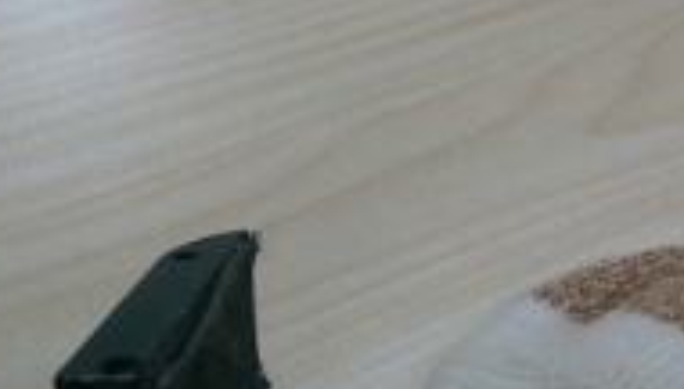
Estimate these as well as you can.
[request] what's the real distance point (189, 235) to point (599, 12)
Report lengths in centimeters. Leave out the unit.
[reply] 14.4
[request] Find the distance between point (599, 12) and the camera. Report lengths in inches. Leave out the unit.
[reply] 9.4
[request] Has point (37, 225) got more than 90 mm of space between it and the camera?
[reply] yes
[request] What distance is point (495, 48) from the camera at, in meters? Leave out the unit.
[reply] 0.224
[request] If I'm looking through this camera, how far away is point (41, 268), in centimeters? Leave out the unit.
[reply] 17.1
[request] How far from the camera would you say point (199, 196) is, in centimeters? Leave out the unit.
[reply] 18.5
